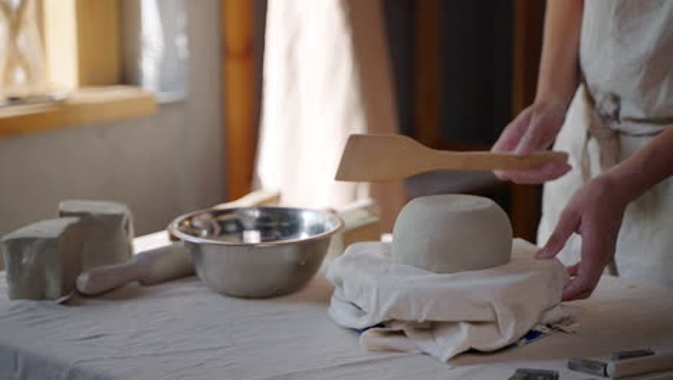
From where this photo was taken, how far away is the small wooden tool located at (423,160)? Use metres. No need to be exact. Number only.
1.9

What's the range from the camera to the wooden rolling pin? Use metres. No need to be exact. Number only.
2.1

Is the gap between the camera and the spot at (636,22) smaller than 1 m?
No

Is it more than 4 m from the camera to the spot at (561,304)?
No

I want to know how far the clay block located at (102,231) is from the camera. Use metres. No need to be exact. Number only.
2.1

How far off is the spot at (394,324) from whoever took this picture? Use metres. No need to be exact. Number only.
1.8

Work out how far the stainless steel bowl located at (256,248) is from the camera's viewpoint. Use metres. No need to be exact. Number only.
2.0

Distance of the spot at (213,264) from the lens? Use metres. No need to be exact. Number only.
2.0

